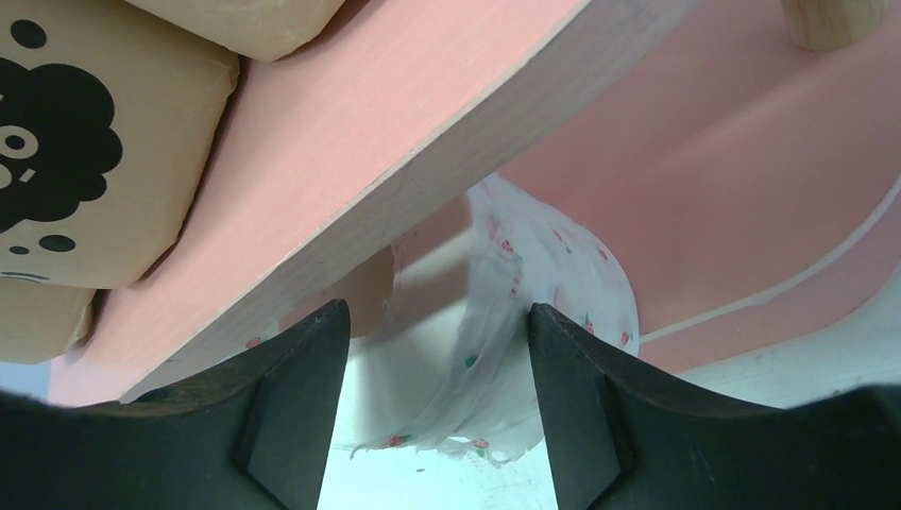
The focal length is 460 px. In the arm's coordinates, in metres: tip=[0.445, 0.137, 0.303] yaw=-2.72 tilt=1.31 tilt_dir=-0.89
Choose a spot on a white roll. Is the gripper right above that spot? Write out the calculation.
White roll: pixel (498, 255)
Spot straight below the gripper: (437, 310)
Offset right in the image ≈ 0.027 m
Offset up in the image ≈ 0.013 m
Image right, in the arm's axes = (cos(yaw), sin(yaw)) = (cos(-2.72), sin(-2.72)) = (-0.912, -0.409)
Image up, in the arm's axes = (-sin(yaw), cos(yaw)) = (0.409, -0.912)
Move = offset right × image right + offset up × image up = 0.027 × (-0.912, -0.409) + 0.013 × (0.409, -0.912) = (-0.019, -0.023) m
New position = tip + move = (0.445, 0.137) + (-0.019, -0.023) = (0.426, 0.114) m
Distance to move = √((-0.019)² + (-0.023)²) = 0.030 m
Lined up (within 0.02 m)? 0.030 ≥ 0.02, so no
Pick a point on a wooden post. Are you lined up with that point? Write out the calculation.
Wooden post: pixel (830, 23)
Spot straight below the gripper: (437, 310)
Offset right in the image ≈ 0.117 m
Offset up in the image ≈ 0.103 m
Image right, in the arm's axes = (cos(yaw), sin(yaw)) = (cos(-2.72), sin(-2.72)) = (-0.912, -0.409)
Image up, in the arm's axes = (-sin(yaw), cos(yaw)) = (0.409, -0.912)
Move = offset right × image right + offset up × image up = 0.117 × (-0.912, -0.409) + 0.103 × (0.409, -0.912) = (-0.065, -0.142) m
New position = tip + move = (0.445, 0.137) + (-0.065, -0.142) = (0.380, -0.005) m
Distance to move = √((-0.065)² + (-0.142)²) = 0.156 m
Lined up (within 0.02 m)? 0.156 ≥ 0.02, so no
